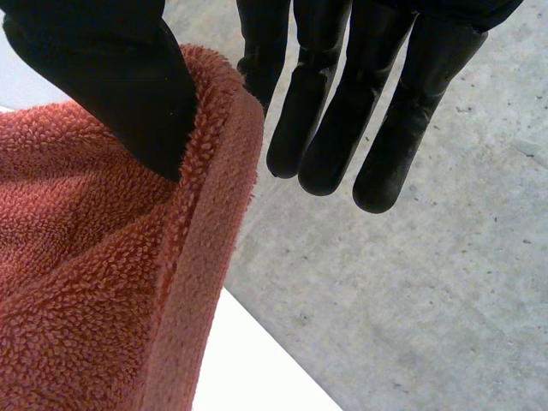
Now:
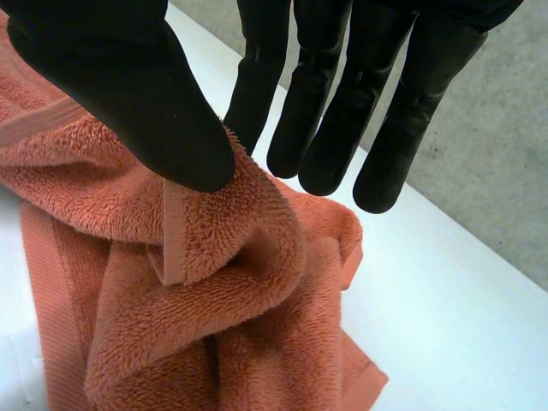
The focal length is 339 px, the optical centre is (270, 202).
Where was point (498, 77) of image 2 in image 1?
[351, 263]
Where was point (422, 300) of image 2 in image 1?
out of view
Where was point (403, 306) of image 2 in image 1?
out of view
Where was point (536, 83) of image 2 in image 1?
[377, 273]
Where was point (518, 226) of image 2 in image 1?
[371, 397]
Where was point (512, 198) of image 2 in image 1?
[365, 369]
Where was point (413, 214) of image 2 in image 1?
[277, 384]
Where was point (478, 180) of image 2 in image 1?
[338, 349]
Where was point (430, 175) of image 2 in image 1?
[300, 340]
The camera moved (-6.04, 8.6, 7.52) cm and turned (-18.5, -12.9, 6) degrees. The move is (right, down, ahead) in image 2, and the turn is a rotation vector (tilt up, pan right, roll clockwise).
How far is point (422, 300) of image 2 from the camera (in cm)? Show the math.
Same point in image 1: out of view, so can't triangulate
Estimated depth ≈ 40.7 cm
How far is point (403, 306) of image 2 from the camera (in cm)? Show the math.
Same point in image 1: out of view, so can't triangulate
Estimated depth ≈ 38.9 cm
